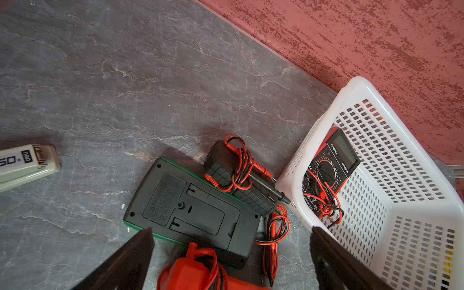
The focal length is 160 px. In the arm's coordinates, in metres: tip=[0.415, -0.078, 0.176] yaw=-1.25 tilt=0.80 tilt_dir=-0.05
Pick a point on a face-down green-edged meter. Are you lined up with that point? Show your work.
Face-down green-edged meter: pixel (193, 208)
Going straight down, the gripper lands at: (195, 211)
Error right in the image ≈ -0.002 m
Error up in the image ≈ 0.003 m
Image right, in the arm's axes = (cos(yaw), sin(yaw)) = (cos(-1.25), sin(-1.25)) = (0.315, -0.949)
Image up, in the arm's axes = (-sin(yaw), cos(yaw)) = (0.949, 0.315)
Move = error right × image right + error up × image up = -0.002 × (0.315, -0.949) + 0.003 × (0.949, 0.315) = (0.002, 0.003) m
Goal = tip + move = (0.415, -0.078) + (0.002, 0.003) = (0.417, -0.075) m
Distance to move = √(0.002² + 0.003²) = 0.004 m
Lined up (within 0.02 m)? 0.004 < 0.02, so yes
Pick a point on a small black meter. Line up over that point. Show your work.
Small black meter: pixel (216, 156)
Going straight down, the gripper lands at: (195, 211)
Error right in the image ≈ 0.020 m
Error up in the image ≈ 0.064 m
Image right, in the arm's axes = (cos(yaw), sin(yaw)) = (cos(-1.25), sin(-1.25)) = (0.315, -0.949)
Image up, in the arm's axes = (-sin(yaw), cos(yaw)) = (0.949, 0.315)
Move = error right × image right + error up × image up = 0.020 × (0.315, -0.949) + 0.064 × (0.949, 0.315) = (0.067, 0.001) m
Goal = tip + move = (0.415, -0.078) + (0.067, 0.001) = (0.482, -0.077) m
Distance to move = √(0.067² + 0.001²) = 0.067 m
Lined up before the move (within 0.02 m)? 0.067 ≥ 0.02, so no
